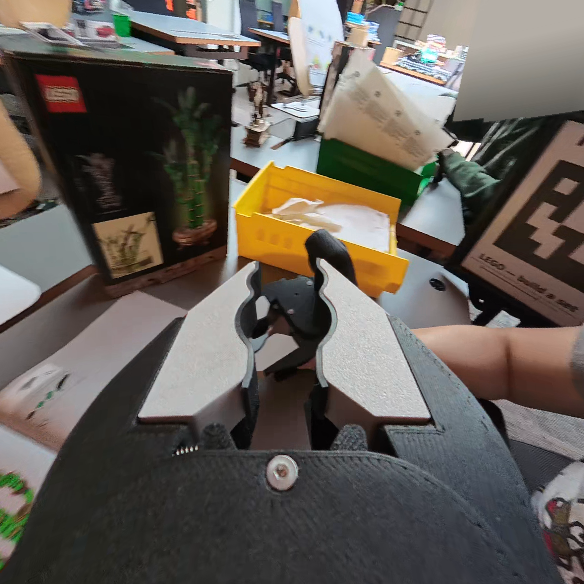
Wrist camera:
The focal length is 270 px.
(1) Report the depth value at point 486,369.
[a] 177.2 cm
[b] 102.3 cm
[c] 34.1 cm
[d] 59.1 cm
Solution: [c]
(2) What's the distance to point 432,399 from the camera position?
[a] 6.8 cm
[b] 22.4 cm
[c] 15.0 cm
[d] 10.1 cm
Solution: [a]
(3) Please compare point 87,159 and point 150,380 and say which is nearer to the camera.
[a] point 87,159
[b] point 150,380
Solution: [b]
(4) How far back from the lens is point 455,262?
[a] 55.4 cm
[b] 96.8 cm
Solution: [a]
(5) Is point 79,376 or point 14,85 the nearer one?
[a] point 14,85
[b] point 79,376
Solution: [a]
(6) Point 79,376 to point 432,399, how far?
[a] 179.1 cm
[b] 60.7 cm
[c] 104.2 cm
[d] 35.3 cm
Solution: [d]
